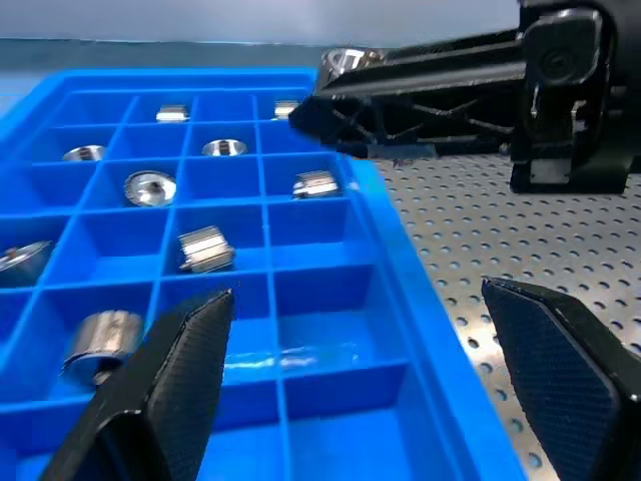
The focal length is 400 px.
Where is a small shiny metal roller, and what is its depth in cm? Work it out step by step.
Position in the image: (147, 187)
Endpoints: (124, 188), (175, 188)
Size in the image = 175 - 124 = 51 px
Actual size ≈ 3.0 cm
Distance = focal length · actual size / size in the image = 400 · 3.0 / 51 = 23.5 cm
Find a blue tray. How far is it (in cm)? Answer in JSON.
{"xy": [353, 385], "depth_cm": 15.9}
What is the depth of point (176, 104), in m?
0.324
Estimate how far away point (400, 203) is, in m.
0.300
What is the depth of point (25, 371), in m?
0.157
